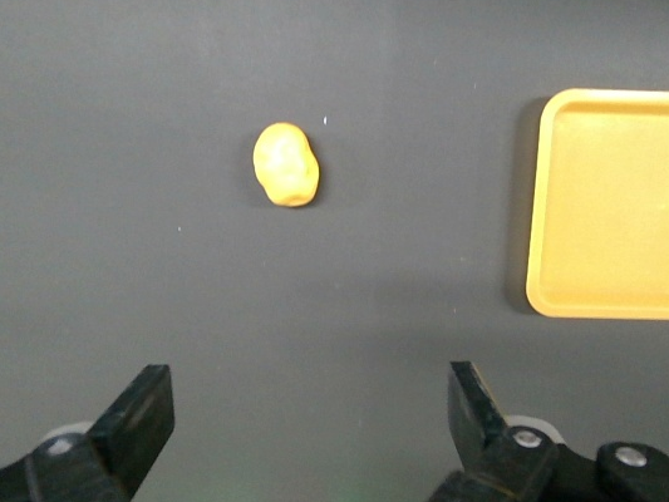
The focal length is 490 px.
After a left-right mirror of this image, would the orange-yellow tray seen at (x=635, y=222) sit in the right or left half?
Left
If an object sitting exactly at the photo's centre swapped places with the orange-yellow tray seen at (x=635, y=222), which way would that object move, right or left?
Right
